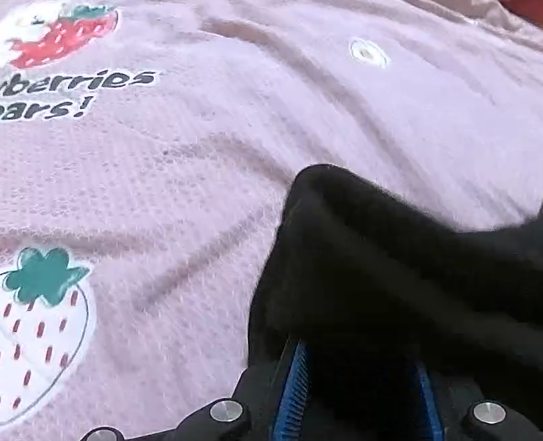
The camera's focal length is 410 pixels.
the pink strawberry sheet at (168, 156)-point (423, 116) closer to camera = pink strawberry sheet at (168, 156)
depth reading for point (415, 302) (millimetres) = 103
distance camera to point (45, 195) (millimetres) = 174
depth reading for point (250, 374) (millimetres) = 96
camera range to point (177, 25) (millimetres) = 293
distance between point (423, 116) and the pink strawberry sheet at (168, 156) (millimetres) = 158
